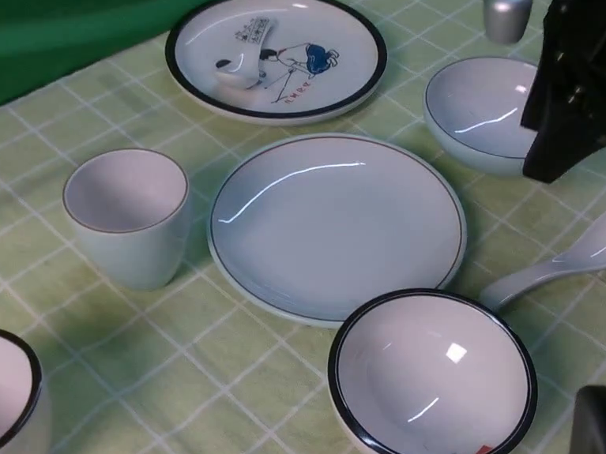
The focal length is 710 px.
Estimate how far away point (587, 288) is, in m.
0.499
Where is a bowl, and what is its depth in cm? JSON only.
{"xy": [431, 369], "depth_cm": 41.9}
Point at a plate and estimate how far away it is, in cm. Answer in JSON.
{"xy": [336, 219], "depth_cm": 51.6}
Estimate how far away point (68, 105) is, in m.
0.582
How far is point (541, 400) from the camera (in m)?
0.438
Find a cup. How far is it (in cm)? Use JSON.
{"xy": [126, 196], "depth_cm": 45.8}
